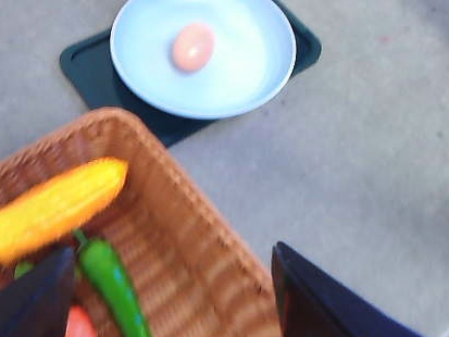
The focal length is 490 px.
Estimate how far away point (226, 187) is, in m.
0.493
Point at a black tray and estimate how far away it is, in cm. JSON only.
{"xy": [85, 60], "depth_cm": 56.4}
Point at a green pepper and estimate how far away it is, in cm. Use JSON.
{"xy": [102, 266], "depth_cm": 40.0}
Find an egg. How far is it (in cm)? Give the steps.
Position in the image: (194, 44)
Opposite edges: (175, 64), (211, 29)
Size in pixels = √((211 − 175)² + (64 − 29)²) = 50 px
Actual size ≈ 5.9 cm
Depth = focal length × actual size ÷ size in pixels = 490 × 5.9 ÷ 50 = 57.8 cm
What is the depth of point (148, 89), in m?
0.541
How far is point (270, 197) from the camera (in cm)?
49.0
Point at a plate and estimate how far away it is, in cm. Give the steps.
Position in the image: (249, 67)
Opposite edges: (111, 47), (295, 47)
Size in pixels = 295 − 111 = 184 px
Actual size ≈ 20.6 cm
Depth = focal length × actual size ÷ size in pixels = 490 × 20.6 ÷ 184 = 54.9 cm
